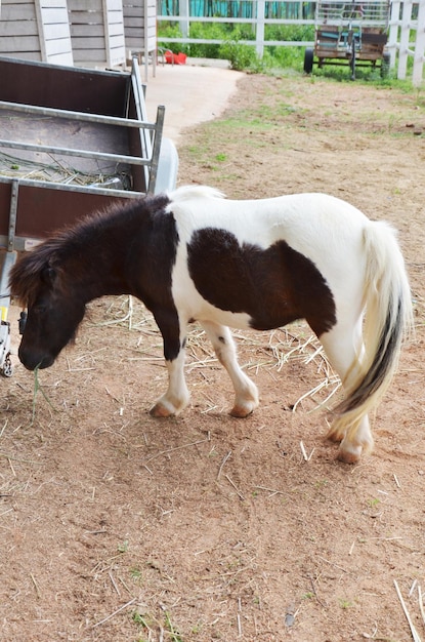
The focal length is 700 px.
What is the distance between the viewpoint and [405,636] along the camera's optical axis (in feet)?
8.13

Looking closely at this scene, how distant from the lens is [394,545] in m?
2.92

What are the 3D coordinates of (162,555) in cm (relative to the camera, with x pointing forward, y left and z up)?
(282, 20, -95)

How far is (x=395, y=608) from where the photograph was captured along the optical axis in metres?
2.59

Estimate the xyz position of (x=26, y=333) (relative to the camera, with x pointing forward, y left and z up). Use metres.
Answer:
(3.59, 0.96, -0.07)

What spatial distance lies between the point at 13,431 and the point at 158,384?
920mm

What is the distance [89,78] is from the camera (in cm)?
615

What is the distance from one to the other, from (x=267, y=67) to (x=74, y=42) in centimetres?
1016

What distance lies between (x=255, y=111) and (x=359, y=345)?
10312 millimetres

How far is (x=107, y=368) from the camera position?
4281mm

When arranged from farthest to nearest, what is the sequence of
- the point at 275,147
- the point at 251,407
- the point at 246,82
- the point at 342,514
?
the point at 246,82
the point at 275,147
the point at 251,407
the point at 342,514

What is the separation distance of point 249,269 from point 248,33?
834 inches

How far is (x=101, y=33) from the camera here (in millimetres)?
10312

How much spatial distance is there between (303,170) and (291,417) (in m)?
5.40

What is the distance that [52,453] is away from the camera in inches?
136

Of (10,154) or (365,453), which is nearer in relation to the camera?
(365,453)

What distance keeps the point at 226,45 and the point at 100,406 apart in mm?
17801

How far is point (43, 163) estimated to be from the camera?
553 cm

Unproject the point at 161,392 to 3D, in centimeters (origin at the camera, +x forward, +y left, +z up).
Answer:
(409, 30, -42)

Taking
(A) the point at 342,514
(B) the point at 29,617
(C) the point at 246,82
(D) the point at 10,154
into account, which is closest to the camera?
(B) the point at 29,617

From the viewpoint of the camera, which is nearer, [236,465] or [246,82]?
[236,465]

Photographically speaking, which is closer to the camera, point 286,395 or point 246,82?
point 286,395

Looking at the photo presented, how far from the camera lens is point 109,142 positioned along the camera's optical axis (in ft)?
20.0
